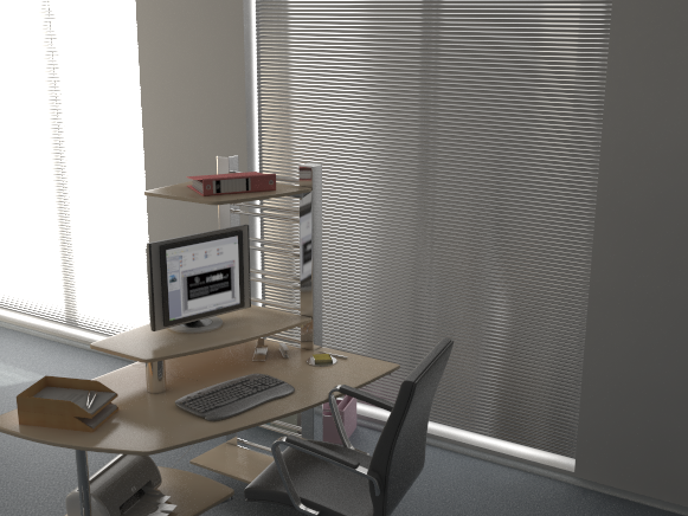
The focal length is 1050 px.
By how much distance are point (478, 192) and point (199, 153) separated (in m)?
1.74

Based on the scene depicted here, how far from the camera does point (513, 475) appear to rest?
16.9ft

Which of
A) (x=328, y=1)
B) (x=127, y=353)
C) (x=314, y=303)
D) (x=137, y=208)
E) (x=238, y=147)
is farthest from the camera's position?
(x=137, y=208)

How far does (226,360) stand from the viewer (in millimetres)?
4590

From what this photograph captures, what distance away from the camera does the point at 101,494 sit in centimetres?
399

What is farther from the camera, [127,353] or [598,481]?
[598,481]

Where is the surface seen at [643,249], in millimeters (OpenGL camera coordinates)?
(1305, 35, -4665)

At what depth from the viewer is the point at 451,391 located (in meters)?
5.46

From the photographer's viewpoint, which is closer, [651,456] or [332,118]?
[651,456]

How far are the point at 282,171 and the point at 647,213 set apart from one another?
204 cm

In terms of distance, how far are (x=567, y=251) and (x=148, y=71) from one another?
268 centimetres

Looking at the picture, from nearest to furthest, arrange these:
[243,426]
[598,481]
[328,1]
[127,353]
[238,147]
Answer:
[243,426] → [127,353] → [598,481] → [328,1] → [238,147]

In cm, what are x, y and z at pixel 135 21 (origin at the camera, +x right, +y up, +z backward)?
(-122, 138, -620)

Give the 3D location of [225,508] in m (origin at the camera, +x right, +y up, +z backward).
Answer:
(-0.55, -1.16, -4.78)

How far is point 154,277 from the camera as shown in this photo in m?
4.29

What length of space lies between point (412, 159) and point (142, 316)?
90.9 inches

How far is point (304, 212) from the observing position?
4.59 m

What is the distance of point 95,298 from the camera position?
689 centimetres

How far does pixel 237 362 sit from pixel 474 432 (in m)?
1.50

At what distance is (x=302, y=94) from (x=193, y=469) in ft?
6.70

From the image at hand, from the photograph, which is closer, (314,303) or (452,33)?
(314,303)

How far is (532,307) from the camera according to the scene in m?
5.10

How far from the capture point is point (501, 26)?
4.91 m
